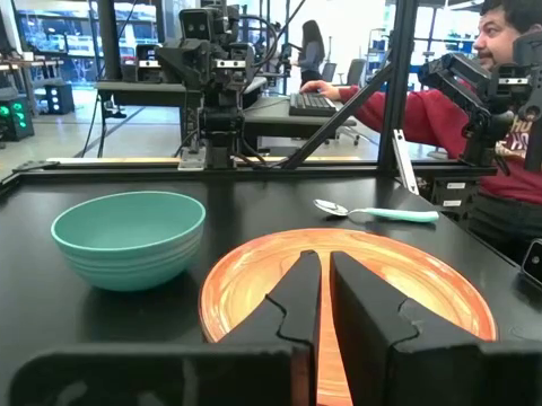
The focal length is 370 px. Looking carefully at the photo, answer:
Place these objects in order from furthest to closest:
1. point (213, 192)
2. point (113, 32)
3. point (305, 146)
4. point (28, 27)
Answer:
point (28, 27) > point (113, 32) > point (305, 146) > point (213, 192)

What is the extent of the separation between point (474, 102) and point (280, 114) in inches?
24.84

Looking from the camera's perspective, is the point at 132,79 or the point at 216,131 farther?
the point at 132,79

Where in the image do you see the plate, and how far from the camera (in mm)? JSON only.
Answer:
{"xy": [417, 275], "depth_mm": 392}

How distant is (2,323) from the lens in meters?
0.352

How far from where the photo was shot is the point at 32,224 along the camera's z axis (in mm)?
548

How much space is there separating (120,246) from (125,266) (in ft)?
0.381

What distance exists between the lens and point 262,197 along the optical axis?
2.195ft

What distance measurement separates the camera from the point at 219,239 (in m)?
0.514

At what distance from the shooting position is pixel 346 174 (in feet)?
2.674

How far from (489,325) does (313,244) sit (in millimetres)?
206

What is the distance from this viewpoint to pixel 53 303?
1.244 feet

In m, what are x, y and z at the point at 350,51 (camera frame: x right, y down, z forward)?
(0.943, -1.794, 4.273)

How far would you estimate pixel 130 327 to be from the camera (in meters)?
0.347

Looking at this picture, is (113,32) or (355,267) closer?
(355,267)

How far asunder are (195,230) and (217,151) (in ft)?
1.325

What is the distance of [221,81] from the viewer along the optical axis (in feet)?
1.799

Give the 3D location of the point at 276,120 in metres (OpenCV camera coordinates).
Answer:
(0.017, -0.255, 1.131)
